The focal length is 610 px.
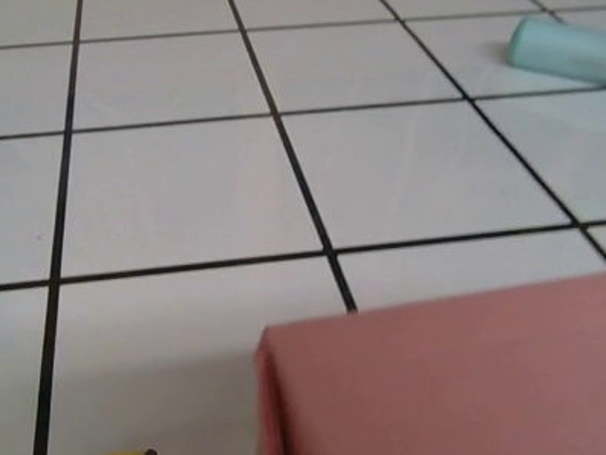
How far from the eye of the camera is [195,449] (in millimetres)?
161

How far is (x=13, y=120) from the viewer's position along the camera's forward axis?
11.10 inches

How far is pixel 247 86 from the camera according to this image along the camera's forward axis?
0.320 m

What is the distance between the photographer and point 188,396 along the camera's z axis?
17.4cm

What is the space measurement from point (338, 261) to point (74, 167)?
0.123m

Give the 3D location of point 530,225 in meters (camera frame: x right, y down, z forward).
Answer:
(0.087, 0.000, 0.246)

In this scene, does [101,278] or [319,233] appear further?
[319,233]

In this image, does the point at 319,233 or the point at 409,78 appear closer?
the point at 319,233

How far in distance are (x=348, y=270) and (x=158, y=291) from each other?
6.8cm

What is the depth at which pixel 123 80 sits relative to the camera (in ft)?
1.041

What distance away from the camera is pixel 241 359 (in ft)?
0.609

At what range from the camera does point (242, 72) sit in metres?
0.331

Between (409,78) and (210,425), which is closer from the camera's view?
(210,425)

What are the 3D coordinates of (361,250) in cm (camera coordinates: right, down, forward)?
(2.1, 0.9, 22.8)

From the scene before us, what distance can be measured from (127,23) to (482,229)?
0.254 m

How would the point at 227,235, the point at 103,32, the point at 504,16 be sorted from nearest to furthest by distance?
the point at 227,235 < the point at 103,32 < the point at 504,16

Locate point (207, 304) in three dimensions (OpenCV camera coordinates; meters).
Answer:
(-0.032, 0.026, 0.202)

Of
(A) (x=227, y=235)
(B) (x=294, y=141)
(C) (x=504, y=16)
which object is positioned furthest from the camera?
(C) (x=504, y=16)

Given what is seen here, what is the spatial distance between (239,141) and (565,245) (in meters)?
0.141

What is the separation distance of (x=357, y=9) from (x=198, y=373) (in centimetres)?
29.7

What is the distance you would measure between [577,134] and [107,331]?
23.4 cm

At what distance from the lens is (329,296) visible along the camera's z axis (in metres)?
0.209

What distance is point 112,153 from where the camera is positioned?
0.266 metres
